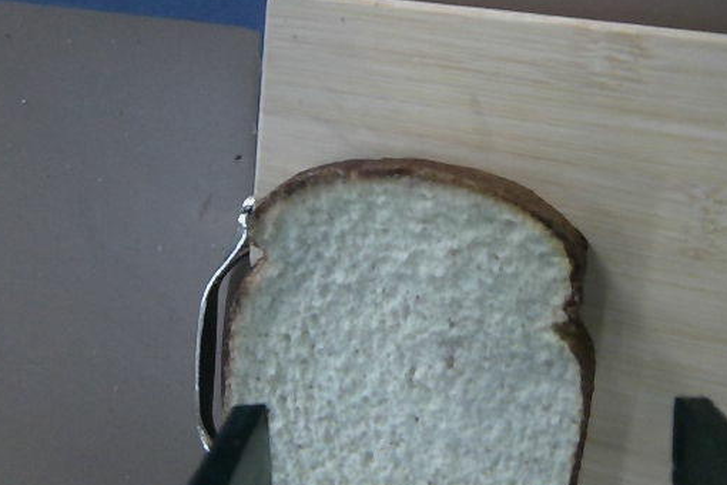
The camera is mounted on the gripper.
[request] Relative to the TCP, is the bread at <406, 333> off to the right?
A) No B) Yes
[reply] A
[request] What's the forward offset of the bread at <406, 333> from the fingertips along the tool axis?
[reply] 1.7 cm
